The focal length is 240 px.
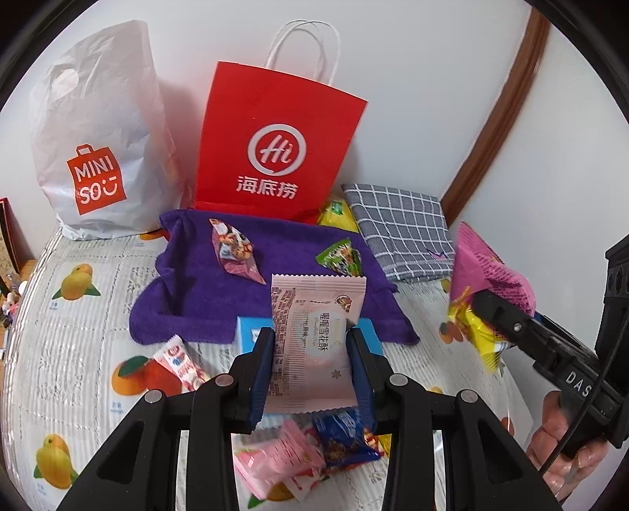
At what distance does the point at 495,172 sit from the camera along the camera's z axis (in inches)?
20.00

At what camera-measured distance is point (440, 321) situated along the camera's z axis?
16.27 inches

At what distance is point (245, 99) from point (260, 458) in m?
0.388

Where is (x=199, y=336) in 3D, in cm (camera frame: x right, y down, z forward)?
(-11.9, 6.9, 23.7)

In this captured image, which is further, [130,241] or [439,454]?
[130,241]

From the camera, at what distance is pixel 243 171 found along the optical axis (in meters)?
0.329

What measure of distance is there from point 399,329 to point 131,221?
0.427 m

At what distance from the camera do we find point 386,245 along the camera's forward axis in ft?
1.477

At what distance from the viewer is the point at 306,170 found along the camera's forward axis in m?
0.354

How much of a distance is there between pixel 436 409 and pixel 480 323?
9.4 centimetres

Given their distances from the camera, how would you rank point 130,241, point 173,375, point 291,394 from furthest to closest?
point 130,241 > point 173,375 > point 291,394

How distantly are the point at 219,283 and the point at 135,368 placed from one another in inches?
6.27

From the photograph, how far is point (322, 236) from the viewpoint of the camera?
434mm

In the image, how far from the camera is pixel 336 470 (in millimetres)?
184

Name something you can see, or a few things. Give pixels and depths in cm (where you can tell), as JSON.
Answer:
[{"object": "green snack", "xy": [340, 257], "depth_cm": 38.8}, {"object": "fruit-print bedsheet", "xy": [71, 322]}, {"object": "red-white stick pack", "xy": [183, 363], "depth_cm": 20.5}, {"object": "folded grey checked cloth", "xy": [401, 228], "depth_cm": 52.1}, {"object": "red paper bag", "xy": [275, 145], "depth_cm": 31.0}, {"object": "purple towel", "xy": [189, 283], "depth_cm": 29.0}]

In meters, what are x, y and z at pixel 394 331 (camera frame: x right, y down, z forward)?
(0.123, 0.084, 0.328)

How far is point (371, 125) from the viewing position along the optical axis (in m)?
0.435
